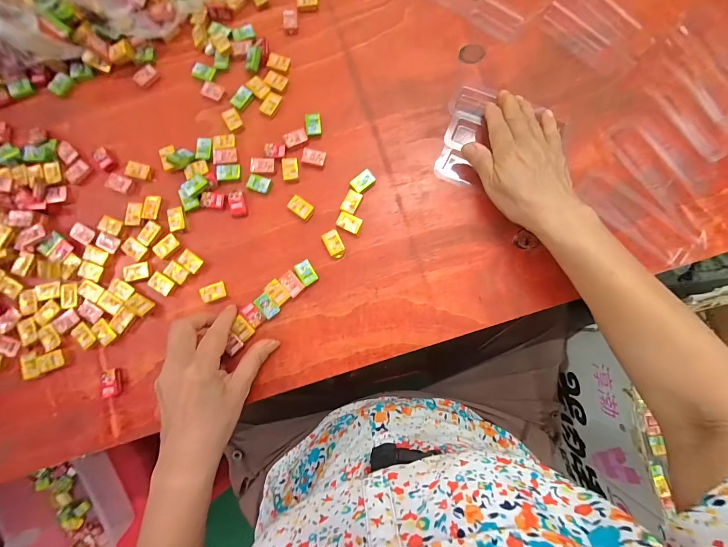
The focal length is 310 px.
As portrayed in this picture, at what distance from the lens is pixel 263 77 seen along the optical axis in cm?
35.6

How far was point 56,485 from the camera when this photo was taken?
55.1 centimetres

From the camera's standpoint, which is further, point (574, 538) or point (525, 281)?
point (525, 281)

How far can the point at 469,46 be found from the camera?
0.364 metres

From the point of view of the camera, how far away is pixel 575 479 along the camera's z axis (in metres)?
0.502

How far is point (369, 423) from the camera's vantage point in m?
0.342

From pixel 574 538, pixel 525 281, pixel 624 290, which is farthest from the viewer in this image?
pixel 525 281

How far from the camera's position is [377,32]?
36.5 centimetres

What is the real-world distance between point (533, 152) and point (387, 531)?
1.093 feet

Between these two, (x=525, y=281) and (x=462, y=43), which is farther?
(x=462, y=43)

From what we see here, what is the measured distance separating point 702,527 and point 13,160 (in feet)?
2.138

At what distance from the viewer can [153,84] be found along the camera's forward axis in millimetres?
362

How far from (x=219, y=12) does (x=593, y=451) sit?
75.6 centimetres

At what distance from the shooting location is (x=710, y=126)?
344 mm

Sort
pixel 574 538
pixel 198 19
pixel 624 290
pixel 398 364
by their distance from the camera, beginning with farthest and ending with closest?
pixel 398 364, pixel 198 19, pixel 624 290, pixel 574 538

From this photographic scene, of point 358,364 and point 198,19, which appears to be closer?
point 358,364

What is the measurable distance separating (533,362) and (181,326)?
1.425 feet

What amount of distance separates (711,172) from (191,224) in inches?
22.63

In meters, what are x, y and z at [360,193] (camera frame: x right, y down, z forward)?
(-0.004, -0.088, 0.337)

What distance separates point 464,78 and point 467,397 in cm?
40.6

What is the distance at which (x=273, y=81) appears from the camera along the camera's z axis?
0.354m

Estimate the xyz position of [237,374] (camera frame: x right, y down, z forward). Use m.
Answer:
(-0.116, 0.092, 0.280)

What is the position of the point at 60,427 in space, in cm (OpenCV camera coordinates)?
(-29.8, 15.1, 30.1)
